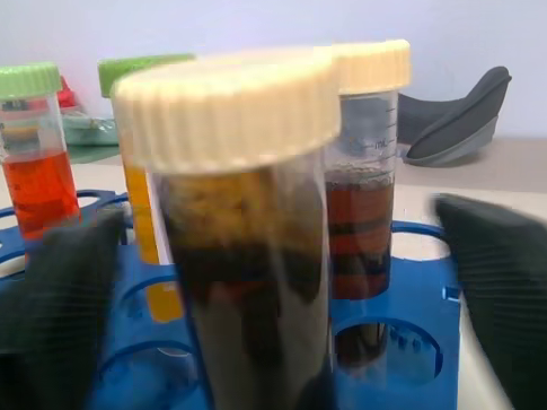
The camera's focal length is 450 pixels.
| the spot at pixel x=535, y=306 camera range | 68 mm |
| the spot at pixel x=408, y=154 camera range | 427 mm |
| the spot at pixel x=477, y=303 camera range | 83 mm |
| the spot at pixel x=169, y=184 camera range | 67 mm |
